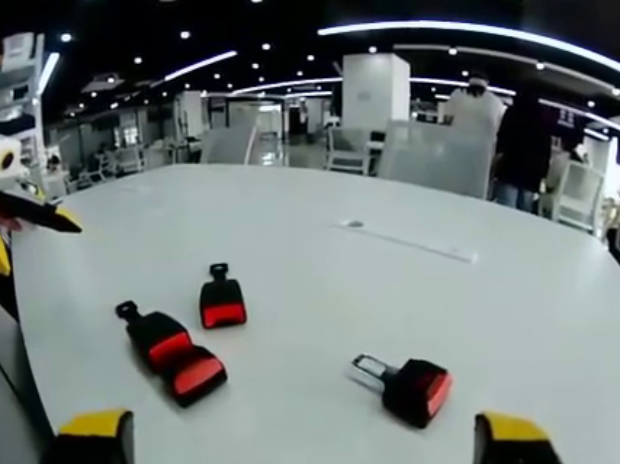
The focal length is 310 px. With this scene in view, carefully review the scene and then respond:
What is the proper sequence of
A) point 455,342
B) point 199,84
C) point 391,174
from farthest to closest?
1. point 199,84
2. point 391,174
3. point 455,342

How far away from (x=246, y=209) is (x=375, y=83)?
184.70 inches

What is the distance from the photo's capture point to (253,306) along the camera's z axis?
0.347m

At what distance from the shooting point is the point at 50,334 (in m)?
0.263

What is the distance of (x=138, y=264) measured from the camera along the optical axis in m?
0.454

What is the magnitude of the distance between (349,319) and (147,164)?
18.650 ft

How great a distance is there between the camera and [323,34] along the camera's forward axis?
182.17 inches

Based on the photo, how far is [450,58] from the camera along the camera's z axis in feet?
15.461

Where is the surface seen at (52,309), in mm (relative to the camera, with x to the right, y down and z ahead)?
(-365, 93, 313)

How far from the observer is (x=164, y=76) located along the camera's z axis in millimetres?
5356

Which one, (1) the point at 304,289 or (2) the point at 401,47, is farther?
(2) the point at 401,47

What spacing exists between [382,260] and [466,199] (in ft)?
2.416

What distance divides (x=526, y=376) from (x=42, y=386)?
495 millimetres

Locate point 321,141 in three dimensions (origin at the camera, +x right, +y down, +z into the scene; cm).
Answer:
(24.3, -181.3, 593.1)

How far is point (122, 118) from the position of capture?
213.20 inches

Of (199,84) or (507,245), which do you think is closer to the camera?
(507,245)

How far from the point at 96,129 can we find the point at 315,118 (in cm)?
466.2

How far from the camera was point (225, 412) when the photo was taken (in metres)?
0.200

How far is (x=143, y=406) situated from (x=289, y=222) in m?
0.498

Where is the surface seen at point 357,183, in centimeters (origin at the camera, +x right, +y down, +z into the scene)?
(17.7, -18.3, 112.5)

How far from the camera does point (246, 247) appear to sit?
1.716 feet

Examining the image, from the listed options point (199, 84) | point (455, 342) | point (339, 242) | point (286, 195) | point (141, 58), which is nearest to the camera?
point (455, 342)

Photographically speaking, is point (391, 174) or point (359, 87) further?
point (359, 87)
